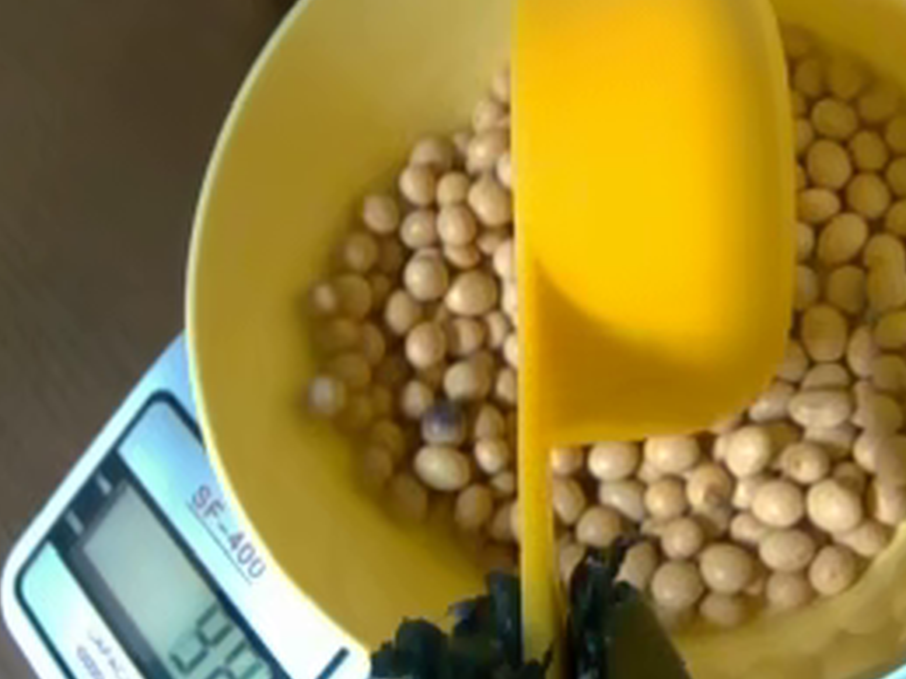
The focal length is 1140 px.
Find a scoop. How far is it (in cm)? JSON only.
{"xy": [645, 148], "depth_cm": 11.7}
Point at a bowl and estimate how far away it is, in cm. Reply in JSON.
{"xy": [271, 183], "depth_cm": 18.0}
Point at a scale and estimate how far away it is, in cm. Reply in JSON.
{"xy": [113, 530], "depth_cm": 22.8}
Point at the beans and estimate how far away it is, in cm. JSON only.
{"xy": [865, 323], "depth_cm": 16.3}
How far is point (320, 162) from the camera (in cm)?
18.6
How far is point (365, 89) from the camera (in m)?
0.19
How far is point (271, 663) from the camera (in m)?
0.21
